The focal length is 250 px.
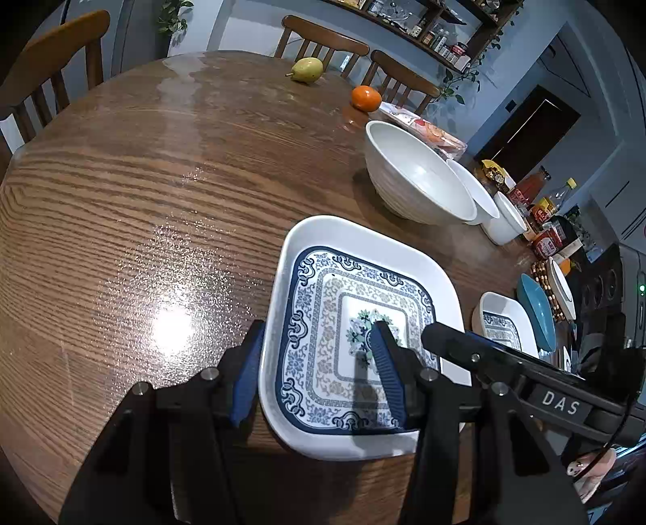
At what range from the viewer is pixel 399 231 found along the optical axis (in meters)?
0.232

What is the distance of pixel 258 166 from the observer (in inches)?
7.71

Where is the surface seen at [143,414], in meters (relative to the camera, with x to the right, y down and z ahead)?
(-0.058, 0.048, 0.052)

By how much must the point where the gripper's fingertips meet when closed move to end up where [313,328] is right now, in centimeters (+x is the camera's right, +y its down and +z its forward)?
(-0.6, 0.2, 0.6)

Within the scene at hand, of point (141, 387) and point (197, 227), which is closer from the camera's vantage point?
point (141, 387)

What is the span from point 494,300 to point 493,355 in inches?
6.32

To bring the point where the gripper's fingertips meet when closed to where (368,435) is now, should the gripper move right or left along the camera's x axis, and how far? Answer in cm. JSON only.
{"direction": "right", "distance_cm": 2.5}

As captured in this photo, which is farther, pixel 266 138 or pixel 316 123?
pixel 316 123

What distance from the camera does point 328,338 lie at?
13.7 centimetres

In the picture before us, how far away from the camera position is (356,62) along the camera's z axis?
1003 mm

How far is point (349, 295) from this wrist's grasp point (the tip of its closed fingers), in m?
0.036

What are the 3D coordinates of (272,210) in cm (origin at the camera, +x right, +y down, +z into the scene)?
(-3.8, -3.9, 17.6)

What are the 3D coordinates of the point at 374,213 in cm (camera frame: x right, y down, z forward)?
(4.7, -4.8, 22.8)

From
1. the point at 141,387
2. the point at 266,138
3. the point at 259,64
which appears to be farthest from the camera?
the point at 259,64

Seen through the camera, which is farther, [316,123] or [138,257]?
[316,123]

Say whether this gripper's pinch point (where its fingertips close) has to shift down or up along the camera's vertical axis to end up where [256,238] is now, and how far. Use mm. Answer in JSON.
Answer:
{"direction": "up", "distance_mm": 52}

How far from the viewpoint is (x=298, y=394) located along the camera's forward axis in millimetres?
114

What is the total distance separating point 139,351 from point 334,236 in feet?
0.465

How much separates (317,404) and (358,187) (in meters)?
0.201

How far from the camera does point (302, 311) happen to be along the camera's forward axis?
14.0 cm

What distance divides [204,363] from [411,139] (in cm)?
29.2

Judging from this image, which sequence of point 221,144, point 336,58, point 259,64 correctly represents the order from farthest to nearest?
point 336,58 > point 259,64 > point 221,144

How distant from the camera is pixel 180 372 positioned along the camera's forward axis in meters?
0.096

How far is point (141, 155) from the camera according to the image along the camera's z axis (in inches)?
5.86

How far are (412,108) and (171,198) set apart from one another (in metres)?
1.504

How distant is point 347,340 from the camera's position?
14.1 cm

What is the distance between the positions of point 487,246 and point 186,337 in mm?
399
